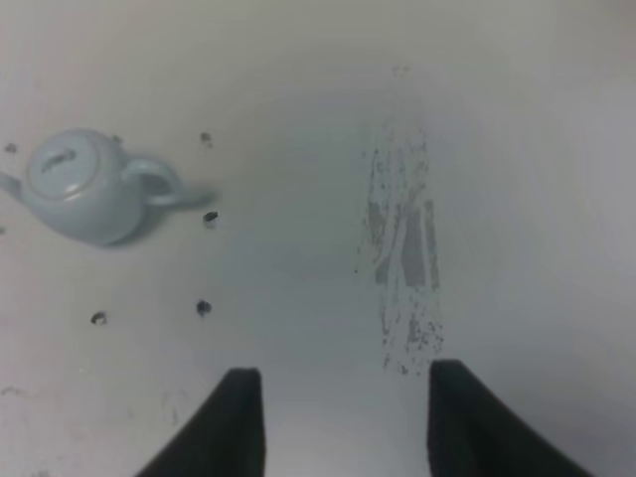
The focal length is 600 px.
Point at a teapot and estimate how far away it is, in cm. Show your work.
Location: (84, 194)
Edge pixels: (76, 240), (122, 147)
Size in the image = √((122 - 76)² + (240 - 147)²) = 104 px
Actual size ≈ 6.9 cm
Distance = focal length × actual size / size in the image = 600 × 6.9 / 104 = 39.8 cm
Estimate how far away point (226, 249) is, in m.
0.427
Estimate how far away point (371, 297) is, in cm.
40.1
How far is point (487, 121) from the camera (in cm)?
44.2
